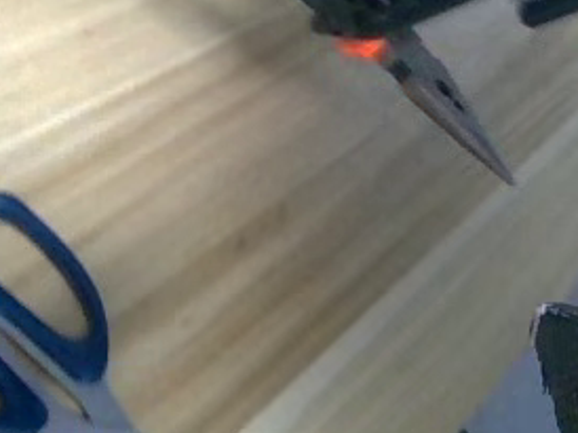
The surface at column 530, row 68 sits 49.1 cm from the camera.
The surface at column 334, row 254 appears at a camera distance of 34.6 cm.
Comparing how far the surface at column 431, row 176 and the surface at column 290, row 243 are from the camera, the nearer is the surface at column 290, row 243.
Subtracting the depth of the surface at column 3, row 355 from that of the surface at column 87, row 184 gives 6.9 cm.
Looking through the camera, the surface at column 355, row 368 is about 31.3 cm away.
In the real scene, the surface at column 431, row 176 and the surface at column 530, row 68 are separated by 13.2 cm, point to point.
